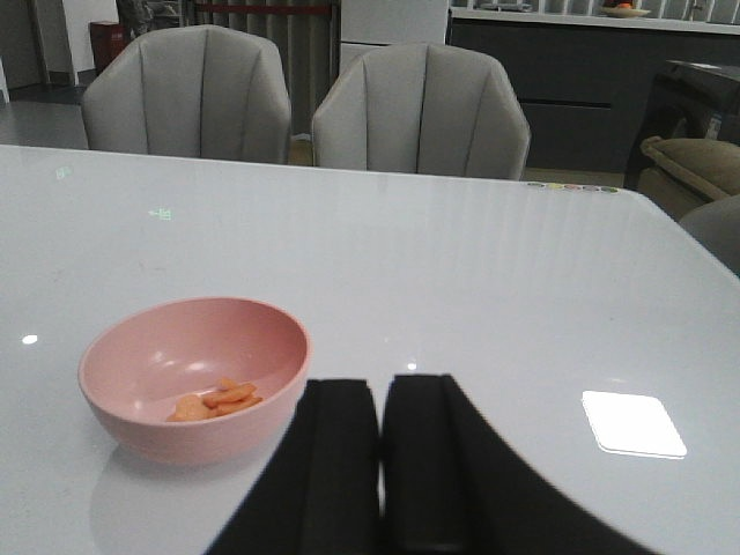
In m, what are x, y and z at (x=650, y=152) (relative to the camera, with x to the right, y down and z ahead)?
(0.785, -0.309, 1.590)

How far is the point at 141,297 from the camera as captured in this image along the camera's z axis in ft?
1.69

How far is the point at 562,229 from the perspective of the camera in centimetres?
71.6

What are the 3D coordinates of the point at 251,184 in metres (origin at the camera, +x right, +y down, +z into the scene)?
(-0.167, -0.115, 0.823)

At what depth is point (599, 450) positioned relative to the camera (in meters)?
0.37

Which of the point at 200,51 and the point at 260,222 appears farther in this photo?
the point at 200,51

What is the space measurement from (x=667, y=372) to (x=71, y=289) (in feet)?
1.69

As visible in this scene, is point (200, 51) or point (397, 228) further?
point (200, 51)

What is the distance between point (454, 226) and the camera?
27.99 inches

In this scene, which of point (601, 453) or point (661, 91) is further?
point (661, 91)

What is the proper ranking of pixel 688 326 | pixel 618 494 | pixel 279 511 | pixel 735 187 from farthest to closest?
pixel 735 187 → pixel 688 326 → pixel 618 494 → pixel 279 511

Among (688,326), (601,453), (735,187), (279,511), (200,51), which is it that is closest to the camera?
(279,511)

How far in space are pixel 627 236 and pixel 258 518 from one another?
2.359 ft

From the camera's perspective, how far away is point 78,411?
1.242 ft

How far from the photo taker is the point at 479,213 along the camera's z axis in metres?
0.76

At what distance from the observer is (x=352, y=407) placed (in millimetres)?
105

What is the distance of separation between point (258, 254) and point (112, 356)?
273 mm

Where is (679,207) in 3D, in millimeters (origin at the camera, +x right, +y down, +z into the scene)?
(776, -140, 1426)

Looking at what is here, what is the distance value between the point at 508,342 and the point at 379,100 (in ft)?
3.07

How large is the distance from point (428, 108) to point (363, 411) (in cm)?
127.4

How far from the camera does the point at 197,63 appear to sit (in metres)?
1.37

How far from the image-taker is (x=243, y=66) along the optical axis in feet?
4.37

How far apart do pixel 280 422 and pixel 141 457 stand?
0.09 m
